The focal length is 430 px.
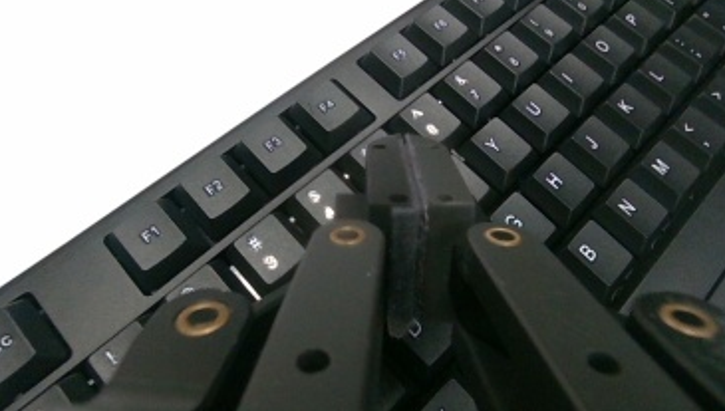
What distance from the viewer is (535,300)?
62 mm

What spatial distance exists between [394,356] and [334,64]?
0.279 ft

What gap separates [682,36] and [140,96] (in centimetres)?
18.1

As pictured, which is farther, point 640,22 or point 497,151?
point 640,22

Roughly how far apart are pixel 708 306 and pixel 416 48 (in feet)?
0.325

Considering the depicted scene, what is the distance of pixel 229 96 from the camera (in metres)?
0.145

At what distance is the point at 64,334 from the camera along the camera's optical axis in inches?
3.76

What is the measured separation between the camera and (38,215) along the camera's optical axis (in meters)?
0.123

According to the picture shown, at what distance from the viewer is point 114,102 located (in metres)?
0.141

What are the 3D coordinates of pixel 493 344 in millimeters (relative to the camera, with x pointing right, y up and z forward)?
(23, -25, 75)

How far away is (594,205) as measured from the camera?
0.391ft

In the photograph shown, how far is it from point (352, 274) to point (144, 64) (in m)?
0.123

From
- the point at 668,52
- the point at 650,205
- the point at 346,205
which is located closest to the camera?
the point at 346,205

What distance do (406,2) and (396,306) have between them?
12.9 cm

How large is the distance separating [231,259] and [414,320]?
0.149ft

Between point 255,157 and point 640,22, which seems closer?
point 255,157

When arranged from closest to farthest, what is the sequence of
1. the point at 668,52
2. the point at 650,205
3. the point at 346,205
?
the point at 346,205 → the point at 650,205 → the point at 668,52

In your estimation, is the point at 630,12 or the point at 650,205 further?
the point at 630,12

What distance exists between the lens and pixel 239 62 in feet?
0.495

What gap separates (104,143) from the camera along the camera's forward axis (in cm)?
13.4

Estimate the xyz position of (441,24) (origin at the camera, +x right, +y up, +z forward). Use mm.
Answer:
(25, 56, 135)

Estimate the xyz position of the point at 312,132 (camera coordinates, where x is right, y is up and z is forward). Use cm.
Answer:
(-1.4, 2.0, 11.9)

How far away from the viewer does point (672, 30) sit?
0.148 m
